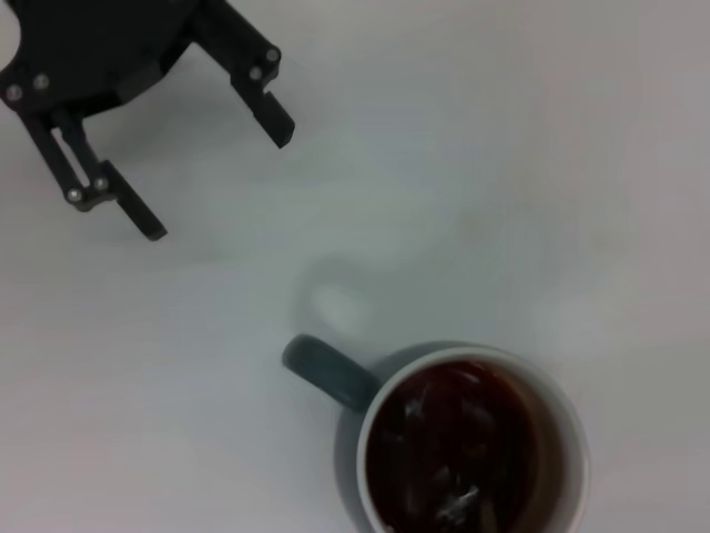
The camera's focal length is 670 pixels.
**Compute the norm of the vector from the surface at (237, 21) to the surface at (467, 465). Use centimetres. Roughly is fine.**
21 cm

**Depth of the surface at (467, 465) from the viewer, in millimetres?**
297 mm

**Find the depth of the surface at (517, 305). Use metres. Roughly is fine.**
0.33 m

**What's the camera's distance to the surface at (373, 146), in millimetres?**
338 mm

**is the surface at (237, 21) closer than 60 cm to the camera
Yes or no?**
Yes

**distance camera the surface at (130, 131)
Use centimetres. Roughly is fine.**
33 cm

